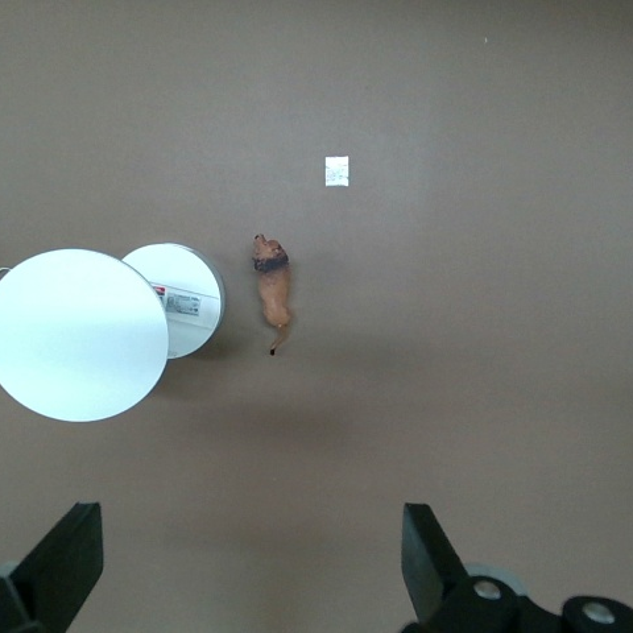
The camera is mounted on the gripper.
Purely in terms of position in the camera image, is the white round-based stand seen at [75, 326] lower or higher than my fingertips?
higher

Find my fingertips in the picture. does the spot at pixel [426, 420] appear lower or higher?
higher

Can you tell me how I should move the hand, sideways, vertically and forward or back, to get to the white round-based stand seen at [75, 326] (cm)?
12.7 left, then 4.5 up, then 17.2 forward

